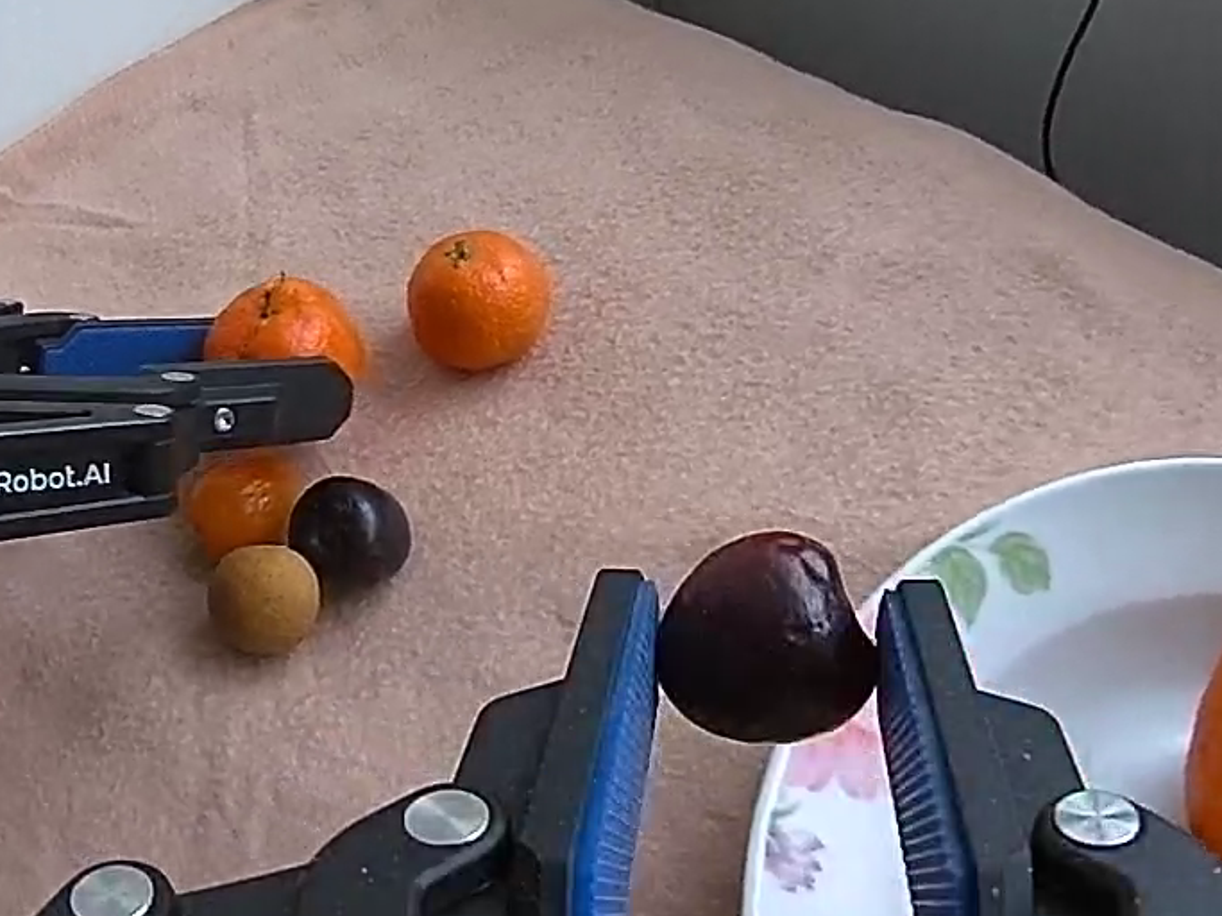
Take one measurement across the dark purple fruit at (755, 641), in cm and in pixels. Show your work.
Actual size ~ 2.3 cm
Edge pixels: (715, 551), (799, 740)
Apparent size = sqrt((799 - 715)**2 + (740 - 551)**2) = 207 px
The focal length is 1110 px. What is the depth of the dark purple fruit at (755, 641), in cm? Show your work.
Depth = focal length * actual size / apparent size = 1110 * 2.3 / 207 = 12.3 cm
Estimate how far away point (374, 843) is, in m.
0.073
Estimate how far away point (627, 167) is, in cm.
34.0
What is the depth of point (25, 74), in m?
0.349
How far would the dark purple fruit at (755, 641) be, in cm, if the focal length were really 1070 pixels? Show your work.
Depth = focal length * actual size / apparent size = 1070 * 2.3 / 207 = 11.9 cm
